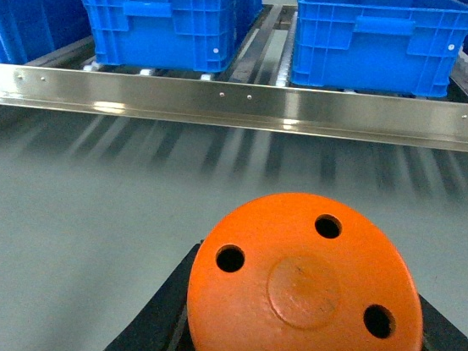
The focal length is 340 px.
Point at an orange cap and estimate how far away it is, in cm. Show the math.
Position in the image: (298, 284)
Opposite edges: (189, 281), (412, 281)
Size in the image = 412 − 189 = 223 px
Physical size ≈ 4.6 cm
Distance = focal length × physical size ÷ size in the image = 340 × 4.6 ÷ 223 = 7.0 cm
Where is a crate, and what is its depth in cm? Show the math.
Position in the image: (371, 35)
Opposite edges: (297, 28), (461, 43)
Size in the image = √((461 − 297)² + (43 − 28)²) = 165 px
Physical size ≈ 29.9 cm
Distance = focal length × physical size ÷ size in the image = 340 × 29.9 ÷ 165 = 61.6 cm
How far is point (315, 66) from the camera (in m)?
0.680
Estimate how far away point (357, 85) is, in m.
0.694
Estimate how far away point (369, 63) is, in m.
0.662
